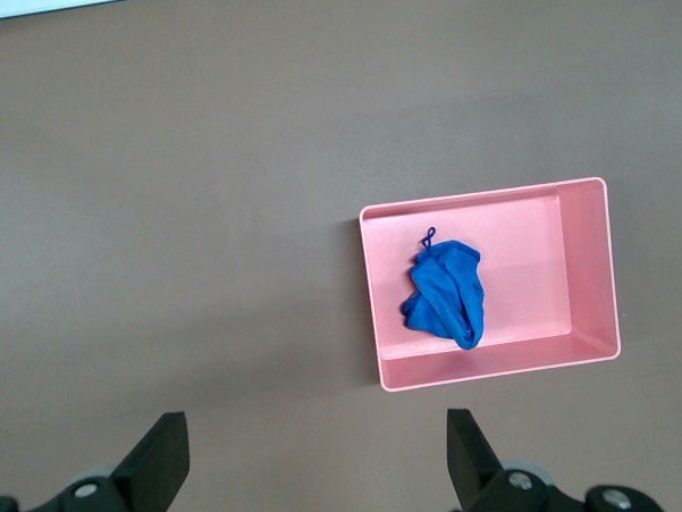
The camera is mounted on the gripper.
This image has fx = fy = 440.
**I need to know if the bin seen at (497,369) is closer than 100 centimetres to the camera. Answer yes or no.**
Yes

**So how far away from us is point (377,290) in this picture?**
About 65.1 centimetres

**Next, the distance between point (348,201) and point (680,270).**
About 51.8 centimetres

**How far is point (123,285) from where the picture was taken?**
About 64.6 centimetres

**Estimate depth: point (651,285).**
About 65.9 centimetres

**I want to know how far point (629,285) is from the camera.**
About 65.9 centimetres

